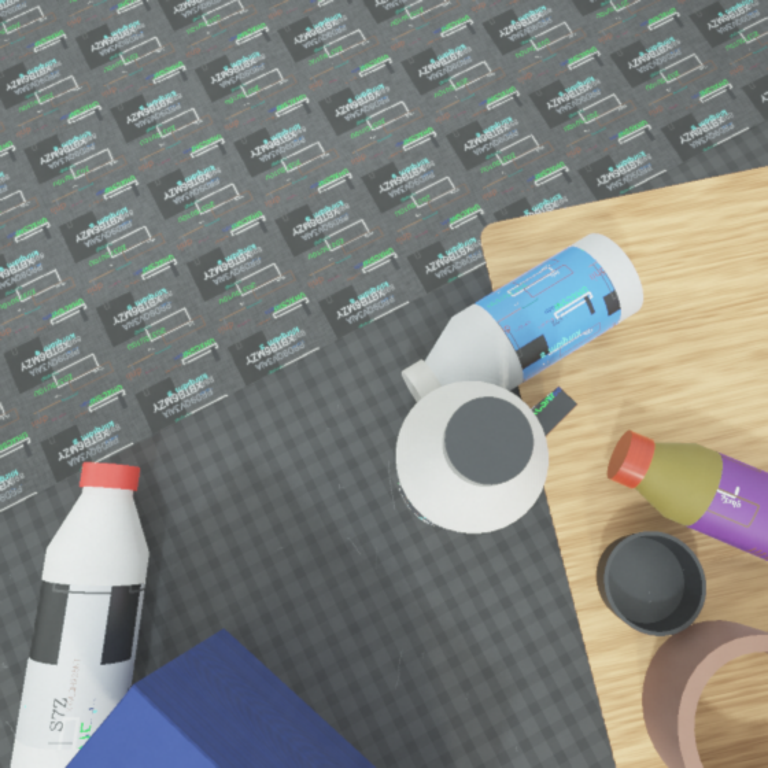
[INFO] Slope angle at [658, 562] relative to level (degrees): 0
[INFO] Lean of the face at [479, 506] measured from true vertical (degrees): 28
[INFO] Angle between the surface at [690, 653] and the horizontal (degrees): 90
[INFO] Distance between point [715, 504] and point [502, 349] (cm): 13.6
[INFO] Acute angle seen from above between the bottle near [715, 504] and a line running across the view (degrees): 24
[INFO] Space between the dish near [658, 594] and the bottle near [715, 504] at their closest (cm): 0.8
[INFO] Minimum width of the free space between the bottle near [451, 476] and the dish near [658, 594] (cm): 6.4
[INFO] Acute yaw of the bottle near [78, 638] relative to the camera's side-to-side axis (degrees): 86
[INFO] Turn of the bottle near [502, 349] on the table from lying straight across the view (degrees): 32
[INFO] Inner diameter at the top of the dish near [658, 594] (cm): 5.0
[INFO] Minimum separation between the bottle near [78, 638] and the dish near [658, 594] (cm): 25.1
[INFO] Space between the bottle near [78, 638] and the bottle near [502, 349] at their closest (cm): 15.9
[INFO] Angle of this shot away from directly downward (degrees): 12
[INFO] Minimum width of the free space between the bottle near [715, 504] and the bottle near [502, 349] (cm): 5.4
